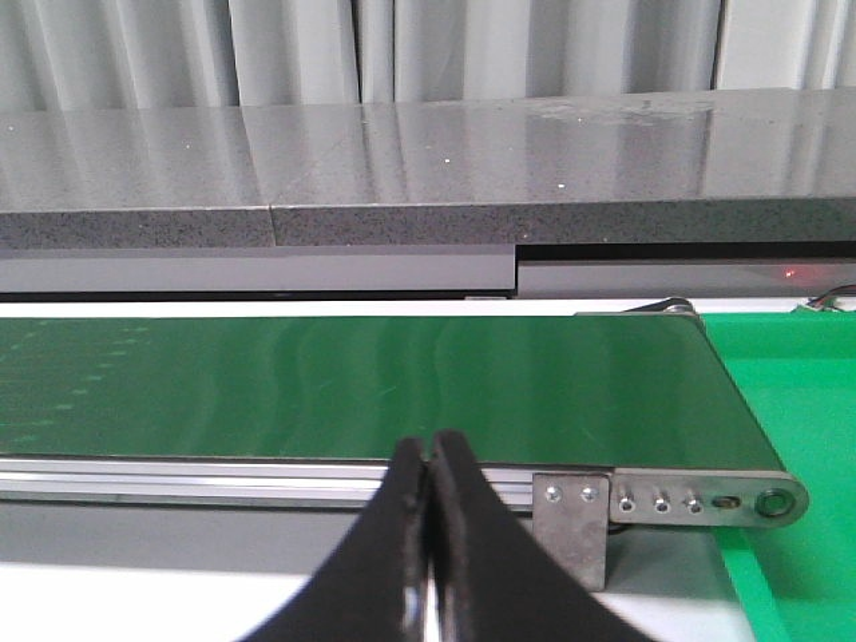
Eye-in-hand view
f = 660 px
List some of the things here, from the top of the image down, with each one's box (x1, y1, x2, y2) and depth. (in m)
white curtain: [0, 0, 856, 111], 1.201 m
gray stone slab: [0, 207, 273, 250], 0.604 m

